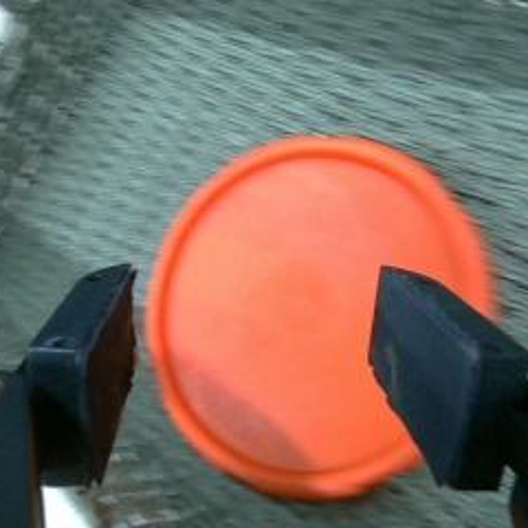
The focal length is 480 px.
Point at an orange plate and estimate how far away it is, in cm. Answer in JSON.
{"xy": [322, 207], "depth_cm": 21.1}
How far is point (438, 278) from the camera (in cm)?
18.2
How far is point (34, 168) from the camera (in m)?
0.33
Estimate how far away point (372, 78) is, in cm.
23.0
